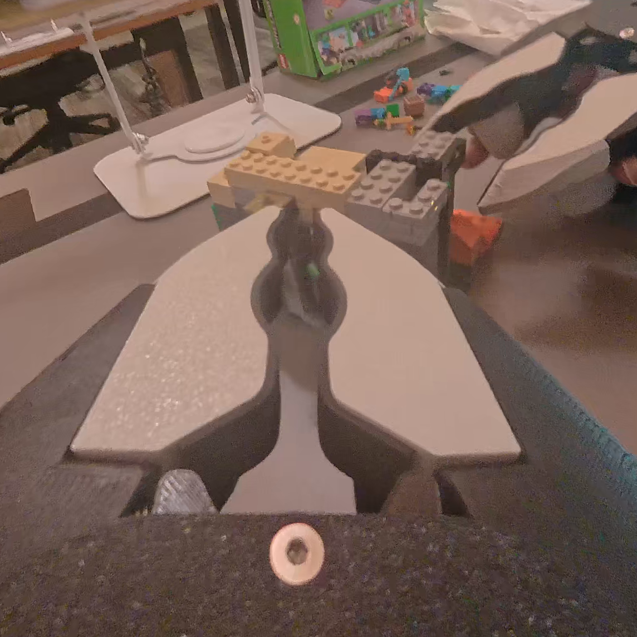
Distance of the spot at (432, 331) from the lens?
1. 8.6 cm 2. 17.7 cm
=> 1
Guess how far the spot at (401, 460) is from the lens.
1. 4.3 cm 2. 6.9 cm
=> 2
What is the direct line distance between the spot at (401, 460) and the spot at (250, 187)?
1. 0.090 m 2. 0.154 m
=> 2
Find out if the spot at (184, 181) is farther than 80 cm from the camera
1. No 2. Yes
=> 1
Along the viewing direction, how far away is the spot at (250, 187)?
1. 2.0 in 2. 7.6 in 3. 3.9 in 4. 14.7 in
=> 2
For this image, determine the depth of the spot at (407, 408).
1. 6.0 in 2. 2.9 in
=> 2
